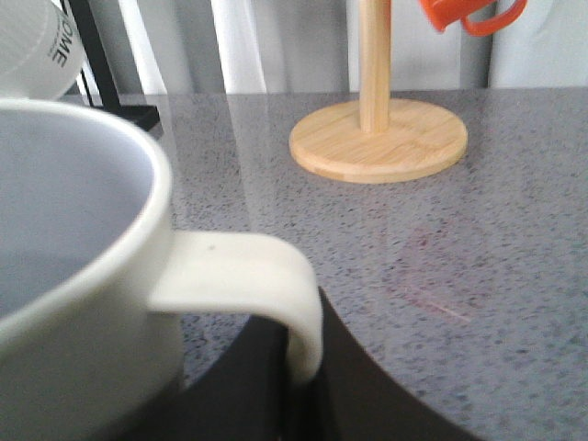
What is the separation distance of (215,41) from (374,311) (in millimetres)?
397

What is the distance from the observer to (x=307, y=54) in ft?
1.567

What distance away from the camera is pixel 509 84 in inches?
16.71

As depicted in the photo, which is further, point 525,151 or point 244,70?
point 244,70

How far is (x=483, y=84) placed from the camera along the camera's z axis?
44.3 cm

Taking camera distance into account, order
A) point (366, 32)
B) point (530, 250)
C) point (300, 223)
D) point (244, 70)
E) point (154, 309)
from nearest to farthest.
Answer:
point (154, 309) → point (530, 250) → point (300, 223) → point (366, 32) → point (244, 70)

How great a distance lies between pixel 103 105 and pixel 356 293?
0.915 feet

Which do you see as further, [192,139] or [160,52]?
[160,52]

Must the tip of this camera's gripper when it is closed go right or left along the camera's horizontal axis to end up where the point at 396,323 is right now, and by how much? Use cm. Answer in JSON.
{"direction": "right", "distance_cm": 4.3}

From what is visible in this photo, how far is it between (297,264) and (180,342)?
0.102 ft

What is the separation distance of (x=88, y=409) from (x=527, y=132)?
13.86 inches

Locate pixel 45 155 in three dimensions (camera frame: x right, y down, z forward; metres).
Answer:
(-0.055, -0.012, 0.101)

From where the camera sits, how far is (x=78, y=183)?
104mm

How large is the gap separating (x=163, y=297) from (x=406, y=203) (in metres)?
0.227

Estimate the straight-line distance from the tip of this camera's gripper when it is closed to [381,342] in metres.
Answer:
0.084

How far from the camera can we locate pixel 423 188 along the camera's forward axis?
0.288 meters

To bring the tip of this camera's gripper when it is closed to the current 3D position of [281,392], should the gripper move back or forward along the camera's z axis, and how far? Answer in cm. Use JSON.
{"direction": "back", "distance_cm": 3.4}

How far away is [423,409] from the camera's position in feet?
0.199

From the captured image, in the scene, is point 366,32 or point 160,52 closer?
point 366,32

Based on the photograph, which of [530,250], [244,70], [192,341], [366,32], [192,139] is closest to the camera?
[192,341]

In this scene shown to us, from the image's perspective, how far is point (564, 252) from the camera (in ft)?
0.740

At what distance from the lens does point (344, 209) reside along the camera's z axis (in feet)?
0.906

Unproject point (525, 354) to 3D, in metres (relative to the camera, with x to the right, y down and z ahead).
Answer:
(0.091, 0.056, 0.178)

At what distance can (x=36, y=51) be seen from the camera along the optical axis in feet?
0.981

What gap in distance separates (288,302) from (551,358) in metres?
0.151

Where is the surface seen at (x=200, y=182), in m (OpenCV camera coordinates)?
(-0.065, -0.020, 0.325)

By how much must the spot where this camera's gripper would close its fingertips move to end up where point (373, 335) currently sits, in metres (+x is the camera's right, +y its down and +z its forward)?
(0.032, 0.021, 0.076)
